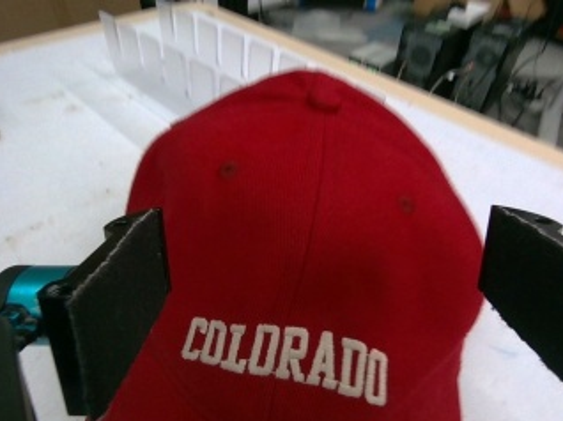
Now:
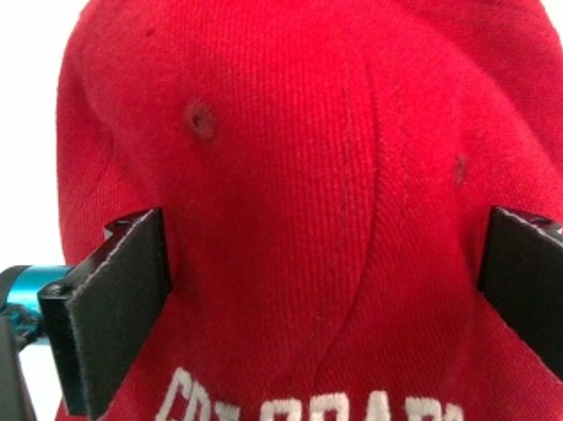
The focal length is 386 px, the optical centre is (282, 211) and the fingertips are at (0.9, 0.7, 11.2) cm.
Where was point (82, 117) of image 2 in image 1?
[151, 174]
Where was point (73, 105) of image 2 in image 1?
[148, 167]
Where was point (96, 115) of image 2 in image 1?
[160, 171]
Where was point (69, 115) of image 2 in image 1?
[144, 173]
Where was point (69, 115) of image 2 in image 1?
[144, 173]
